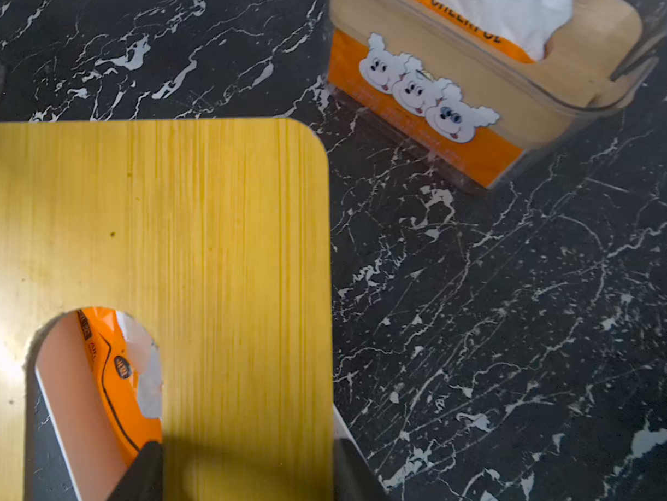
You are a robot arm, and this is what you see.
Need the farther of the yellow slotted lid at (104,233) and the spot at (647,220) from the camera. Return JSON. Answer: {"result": "spot at (647,220)"}
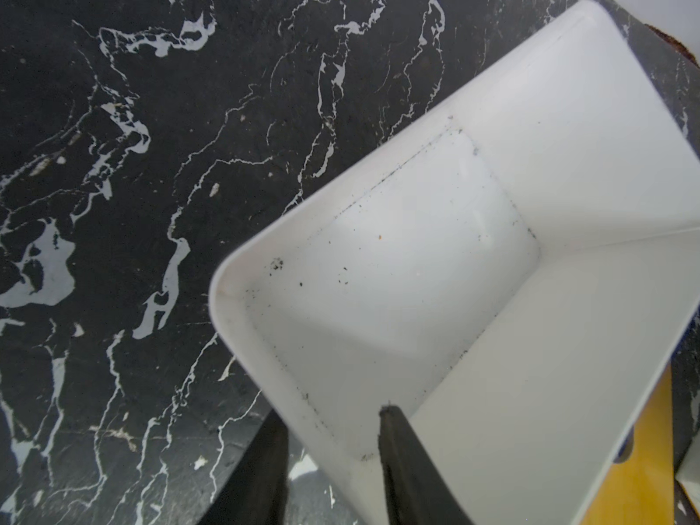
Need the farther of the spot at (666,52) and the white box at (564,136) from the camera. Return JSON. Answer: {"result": "spot at (666,52)"}
